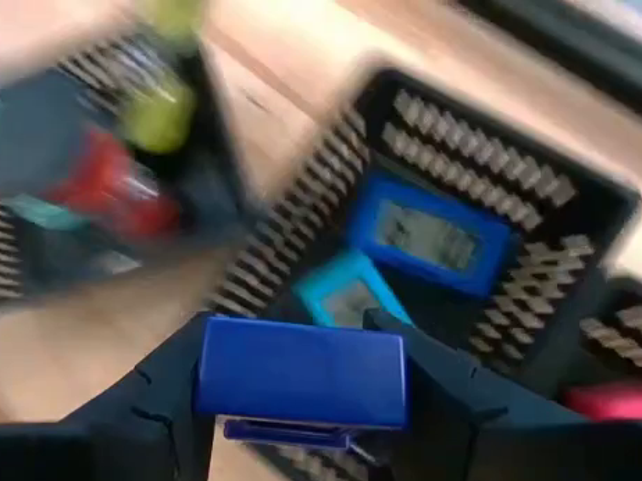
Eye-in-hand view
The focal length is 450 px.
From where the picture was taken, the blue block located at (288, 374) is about 73 mm away.
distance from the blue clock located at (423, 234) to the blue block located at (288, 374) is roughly 153 mm
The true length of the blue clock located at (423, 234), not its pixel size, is 67 mm.
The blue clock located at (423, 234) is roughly 39 mm across.
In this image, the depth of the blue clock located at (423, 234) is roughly 206 mm.
